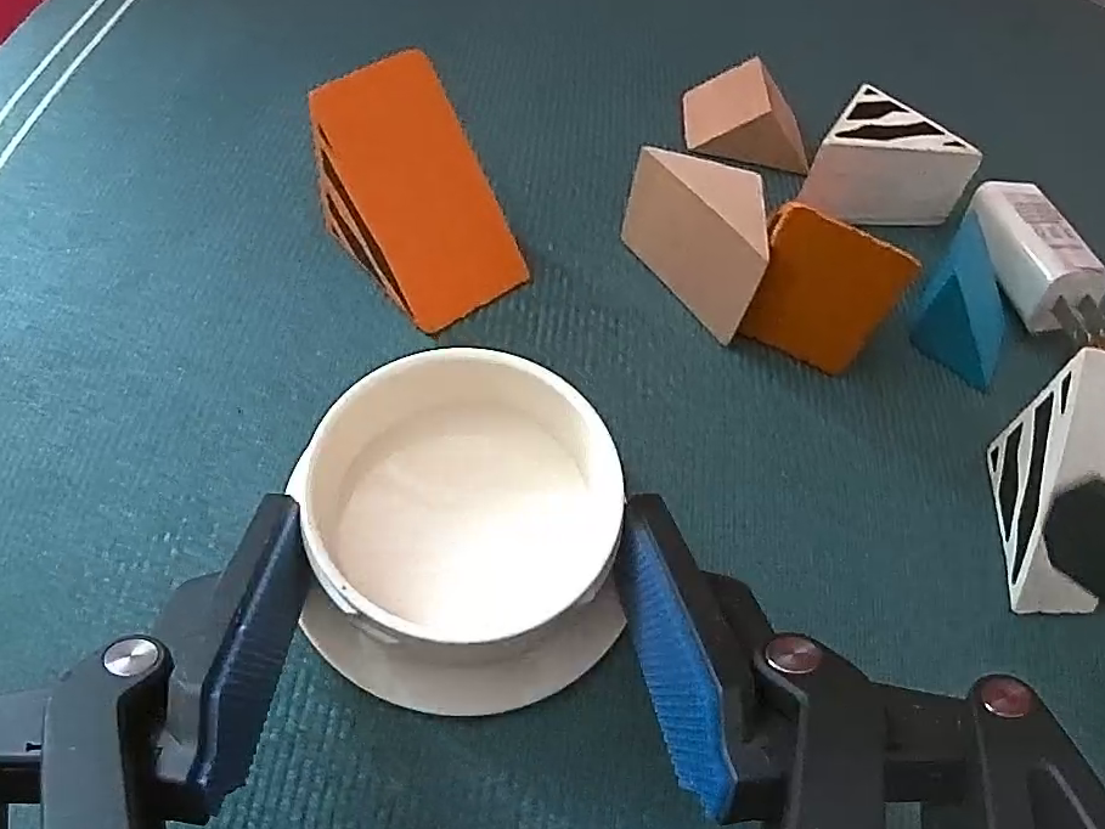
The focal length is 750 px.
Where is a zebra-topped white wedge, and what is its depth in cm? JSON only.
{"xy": [889, 161], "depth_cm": 17.4}
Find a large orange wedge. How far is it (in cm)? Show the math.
Pixel: (415, 203)
Edges: (346, 74), (462, 318)
Size in the image = sqrt((462 - 346)**2 + (318 - 74)**2) = 270 px
Actual size ~ 5.9 cm
Distance = focal length * actual size / size in the image = 750 * 5.9 / 270 = 16.4 cm
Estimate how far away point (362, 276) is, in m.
0.173
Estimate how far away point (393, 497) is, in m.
0.120
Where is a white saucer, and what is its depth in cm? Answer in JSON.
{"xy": [464, 677], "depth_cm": 11.0}
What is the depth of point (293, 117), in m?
0.210
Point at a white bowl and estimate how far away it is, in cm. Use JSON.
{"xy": [464, 496], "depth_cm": 12.1}
